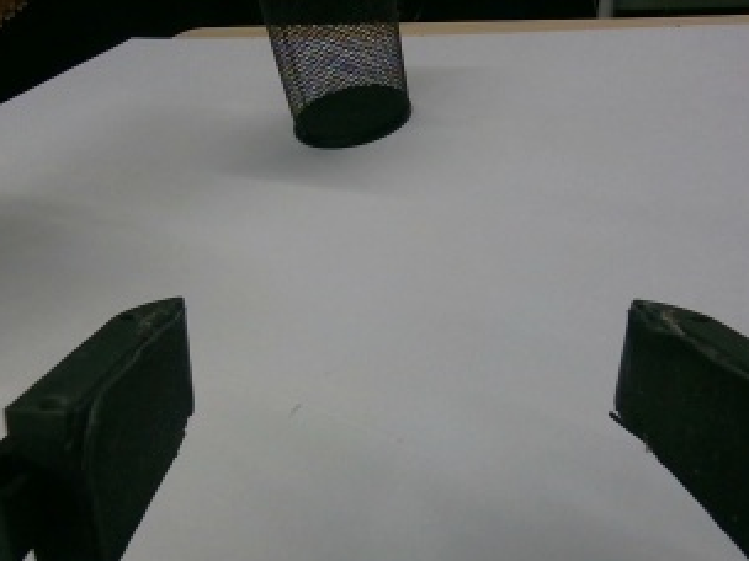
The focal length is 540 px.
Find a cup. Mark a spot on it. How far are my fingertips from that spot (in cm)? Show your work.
Where the fingertips would meet: at (398, 323), depth ≈ 11.2 cm
Cup: at (333, 33), depth ≈ 29.9 cm
Forward = object depth − fingertip depth = 29.9 − 11.2 = 18.7 cm
Right of the fingertips ≈ -2.1 cm
Down from the fingertips ≈ -15.2 cm
Total distance = √(forward² + right² + down²) = √(18.7² + (-2.1)² + (-15.2)²) = 24.2 cm
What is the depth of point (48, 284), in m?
0.294
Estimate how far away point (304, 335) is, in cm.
22.8
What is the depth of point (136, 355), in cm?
7.3
